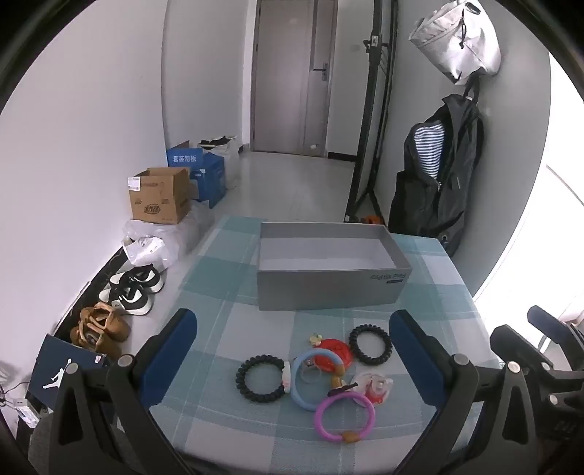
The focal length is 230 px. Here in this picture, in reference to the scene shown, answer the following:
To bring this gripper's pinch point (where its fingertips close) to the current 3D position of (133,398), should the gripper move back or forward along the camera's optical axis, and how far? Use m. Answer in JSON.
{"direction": "back", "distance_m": 0.088}

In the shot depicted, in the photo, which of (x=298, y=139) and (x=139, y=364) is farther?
(x=298, y=139)

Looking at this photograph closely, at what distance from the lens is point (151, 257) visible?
82.1 centimetres

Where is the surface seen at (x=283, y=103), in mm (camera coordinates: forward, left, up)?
(2045, 91, 1563)

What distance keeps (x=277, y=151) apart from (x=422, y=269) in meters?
2.405

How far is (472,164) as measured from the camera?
35.5cm

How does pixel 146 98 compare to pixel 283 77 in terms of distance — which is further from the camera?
pixel 283 77

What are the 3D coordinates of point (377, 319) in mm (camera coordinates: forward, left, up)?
(253, -105, -86)

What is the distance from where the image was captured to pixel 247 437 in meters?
0.139

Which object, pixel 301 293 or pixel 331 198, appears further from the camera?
pixel 331 198

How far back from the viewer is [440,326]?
0.239 meters

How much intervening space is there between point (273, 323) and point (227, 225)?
21.7cm

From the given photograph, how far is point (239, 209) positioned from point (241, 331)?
3.748ft

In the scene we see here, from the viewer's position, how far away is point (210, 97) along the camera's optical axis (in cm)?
138.7

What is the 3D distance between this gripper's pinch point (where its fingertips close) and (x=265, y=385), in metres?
0.110

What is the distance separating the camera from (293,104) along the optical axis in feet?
6.692

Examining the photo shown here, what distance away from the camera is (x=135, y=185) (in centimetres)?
78.2

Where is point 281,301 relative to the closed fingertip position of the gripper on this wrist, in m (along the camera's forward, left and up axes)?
(0.118, 0.011, -0.024)

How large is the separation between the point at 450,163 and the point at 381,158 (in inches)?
42.89

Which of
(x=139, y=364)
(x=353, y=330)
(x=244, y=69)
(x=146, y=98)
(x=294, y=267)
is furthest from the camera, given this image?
(x=244, y=69)

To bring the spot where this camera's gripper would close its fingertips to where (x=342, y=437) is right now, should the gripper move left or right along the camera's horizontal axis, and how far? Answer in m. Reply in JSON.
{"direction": "right", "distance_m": 0.043}

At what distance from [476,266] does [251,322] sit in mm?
498

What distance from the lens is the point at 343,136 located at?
2.161 meters

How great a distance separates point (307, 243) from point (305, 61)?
2.379m

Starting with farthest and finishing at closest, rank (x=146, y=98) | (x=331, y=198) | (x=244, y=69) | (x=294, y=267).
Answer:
1. (x=244, y=69)
2. (x=331, y=198)
3. (x=146, y=98)
4. (x=294, y=267)

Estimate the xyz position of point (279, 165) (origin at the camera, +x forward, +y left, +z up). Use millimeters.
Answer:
(2036, 119, 798)

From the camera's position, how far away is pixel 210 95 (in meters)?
1.383
